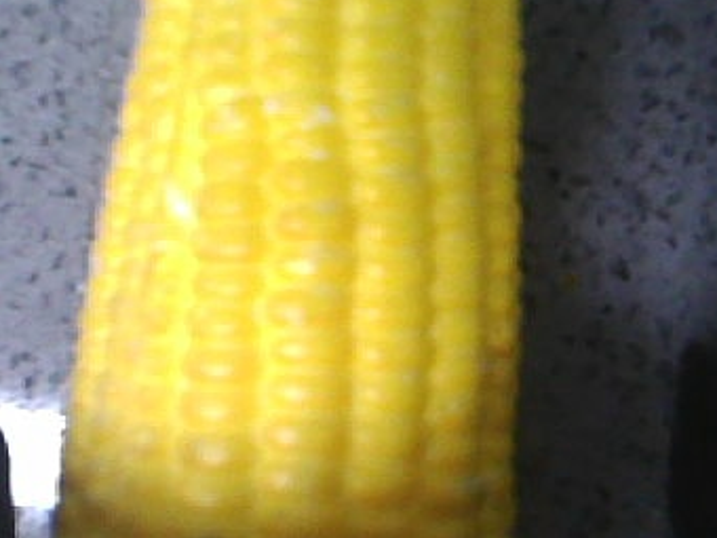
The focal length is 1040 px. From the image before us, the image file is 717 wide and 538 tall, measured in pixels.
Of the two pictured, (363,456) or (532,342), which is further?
(532,342)

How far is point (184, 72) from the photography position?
0.344ft

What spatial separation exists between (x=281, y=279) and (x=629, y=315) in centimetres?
5.9

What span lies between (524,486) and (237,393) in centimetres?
5.5

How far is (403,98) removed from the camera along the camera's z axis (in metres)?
0.102

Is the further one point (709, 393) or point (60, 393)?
point (60, 393)

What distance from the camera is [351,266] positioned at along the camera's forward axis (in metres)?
0.099

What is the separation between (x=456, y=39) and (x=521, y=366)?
2.01 inches

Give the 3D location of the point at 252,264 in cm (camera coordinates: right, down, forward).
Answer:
(-1.0, 0.0, 10.0)

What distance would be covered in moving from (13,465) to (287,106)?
0.077 m

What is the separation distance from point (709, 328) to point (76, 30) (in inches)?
3.82

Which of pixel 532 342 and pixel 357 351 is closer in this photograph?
pixel 357 351

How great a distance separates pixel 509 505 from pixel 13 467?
2.92 inches

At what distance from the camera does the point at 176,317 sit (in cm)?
10.1

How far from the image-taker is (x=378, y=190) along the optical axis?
0.101 m

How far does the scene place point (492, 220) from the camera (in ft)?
0.361

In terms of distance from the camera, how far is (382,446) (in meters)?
0.099

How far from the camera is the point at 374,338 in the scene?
0.326 ft

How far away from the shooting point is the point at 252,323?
0.324 feet

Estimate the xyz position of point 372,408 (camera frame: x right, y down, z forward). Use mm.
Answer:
(1, 13, 99)

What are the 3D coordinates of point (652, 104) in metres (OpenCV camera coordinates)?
(0.039, -0.022, 0.139)
